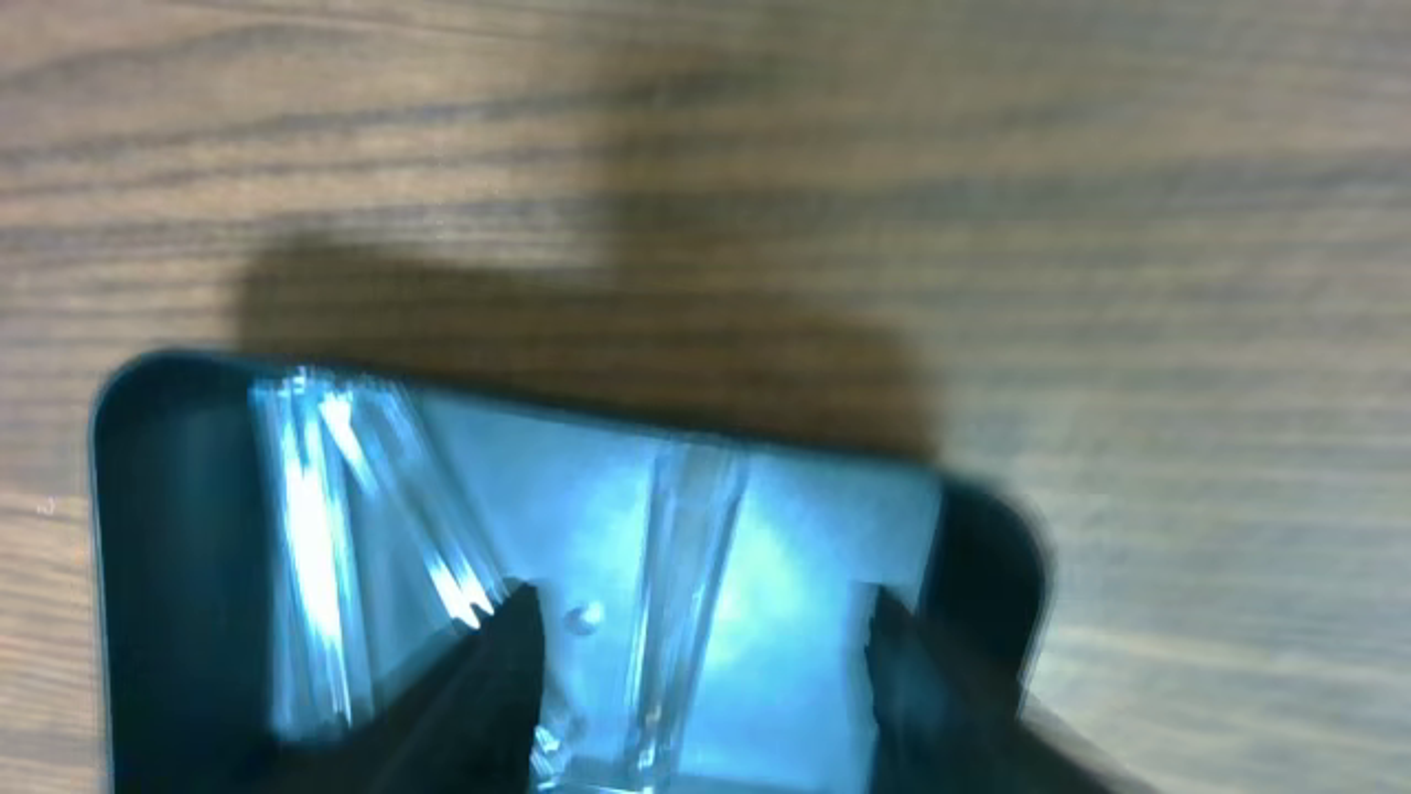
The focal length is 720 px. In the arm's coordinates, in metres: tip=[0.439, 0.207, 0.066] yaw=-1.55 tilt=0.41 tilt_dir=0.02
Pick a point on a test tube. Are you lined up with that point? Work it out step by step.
Test tube: at (677, 541)
Going straight down, the gripper lands at: (733, 463)
Gap right in the image ≈ -0.014 m
Gap up in the image ≈ -0.021 m
Image right, in the arm's axes = (cos(yaw), sin(yaw)) = (cos(-1.55), sin(-1.55)) = (0.021, -1.000)
Image up, in the arm's axes = (-sin(yaw), cos(yaw)) = (1.000, 0.021)
Move = gap right * image right + gap up * image up = -0.014 * (0.021, -1.000) + (-0.021) * (1.000, 0.021) = (-0.021, 0.014) m
Goal = tip + move = (0.439, 0.207) + (-0.021, 0.014) = (0.418, 0.221) m
Distance to move = sqrt((-0.021)^2 + 0.014^2) = 0.025 m
Lined up (within 0.02 m)? 0.025 >= 0.02, so no
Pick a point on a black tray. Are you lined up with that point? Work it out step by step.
Black tray: at (133, 462)
Going straight down, the gripper lands at: (733, 463)
Gap right in the image ≈ -0.122 m
Gap up in the image ≈ 0.010 m
Image right, in the arm's axes = (cos(yaw), sin(yaw)) = (cos(-1.55), sin(-1.55)) = (0.021, -1.000)
Image up, in the arm's axes = (-sin(yaw), cos(yaw)) = (1.000, 0.021)
Move = gap right * image right + gap up * image up = -0.122 * (0.021, -1.000) + 0.010 * (1.000, 0.021) = (0.007, 0.122) m
Goal = tip + move = (0.439, 0.207) + (0.007, 0.122) = (0.446, 0.329) m
Distance to move = sqrt(0.007^2 + 0.122^2) = 0.122 m
Lined up (within 0.02 m)? 0.122 >= 0.02, so no
